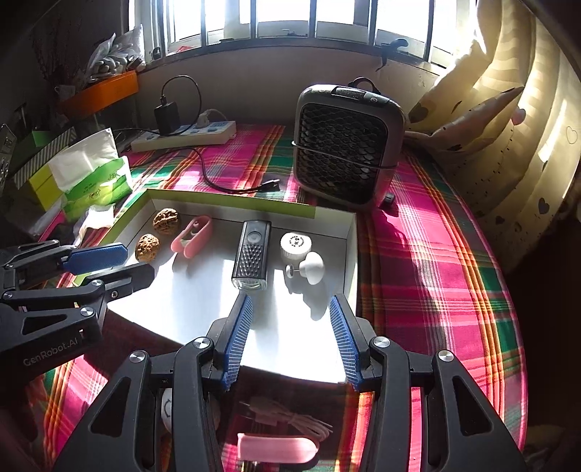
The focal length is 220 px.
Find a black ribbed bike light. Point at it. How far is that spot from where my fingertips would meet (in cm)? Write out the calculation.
Where the fingertips would meet: pixel (290, 305), depth: about 12.9 cm
Black ribbed bike light: pixel (252, 250), depth: about 18.1 cm
Ahead = object depth - fingertip depth = 18.1 - 12.9 = 5.2 cm
Right of the fingertips: about -3.1 cm
Down from the fingertips: about -3.1 cm
Distance = sqrt(ahead^2 + right^2 + down^2) = sqrt(5.2^2 + (-3.1)^2 + (-3.1)^2) = 6.8 cm
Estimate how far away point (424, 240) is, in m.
0.224
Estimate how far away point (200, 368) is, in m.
0.065
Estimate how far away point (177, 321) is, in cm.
15.9
